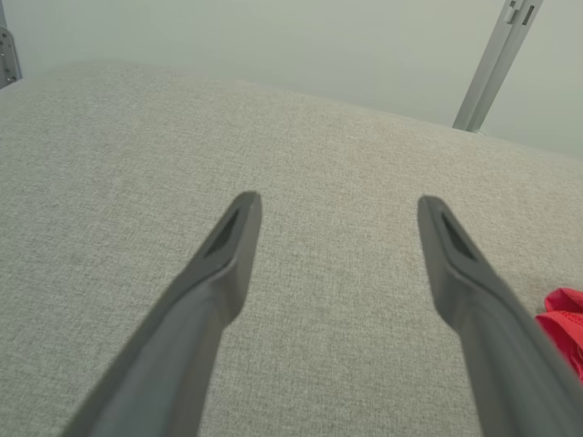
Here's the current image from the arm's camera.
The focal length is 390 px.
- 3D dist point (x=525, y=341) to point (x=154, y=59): 84.7 cm.
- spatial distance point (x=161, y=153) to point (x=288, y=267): 15.1 cm.
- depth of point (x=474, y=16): 63.8 cm.
